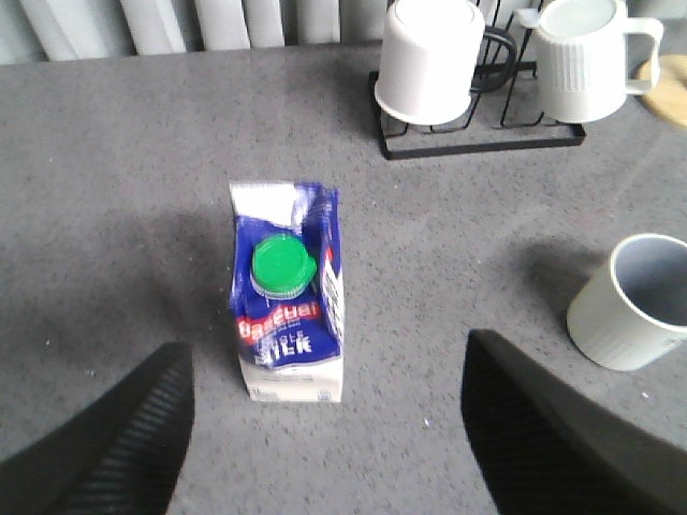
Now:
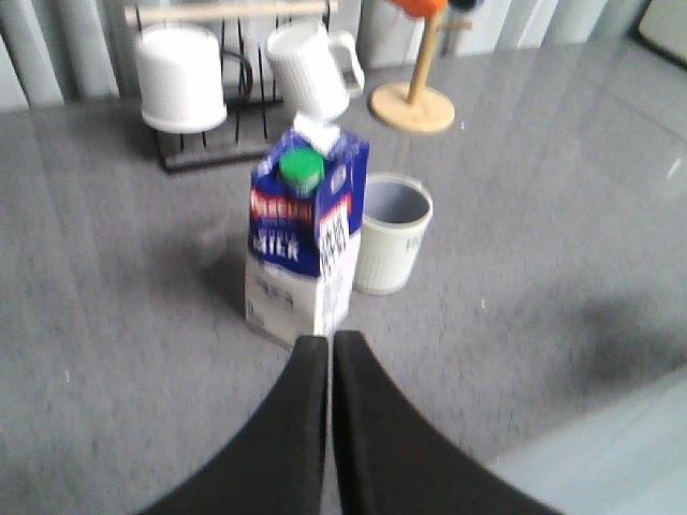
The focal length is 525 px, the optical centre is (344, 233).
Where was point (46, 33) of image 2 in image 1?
out of view
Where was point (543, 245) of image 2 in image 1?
out of view
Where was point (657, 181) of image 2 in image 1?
out of view
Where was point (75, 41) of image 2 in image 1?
out of view
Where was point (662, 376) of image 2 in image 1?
out of view
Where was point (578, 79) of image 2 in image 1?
out of view
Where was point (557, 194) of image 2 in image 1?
out of view
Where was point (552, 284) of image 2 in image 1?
out of view
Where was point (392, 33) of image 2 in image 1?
out of view
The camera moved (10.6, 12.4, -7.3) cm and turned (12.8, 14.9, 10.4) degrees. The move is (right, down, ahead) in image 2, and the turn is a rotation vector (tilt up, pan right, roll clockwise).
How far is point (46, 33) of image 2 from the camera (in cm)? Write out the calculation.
Same point in image 1: out of view, so can't triangulate
Depth ≈ 68.1 cm
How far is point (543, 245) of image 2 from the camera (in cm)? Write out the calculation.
Same point in image 1: out of view, so can't triangulate
Depth ≈ 59.7 cm
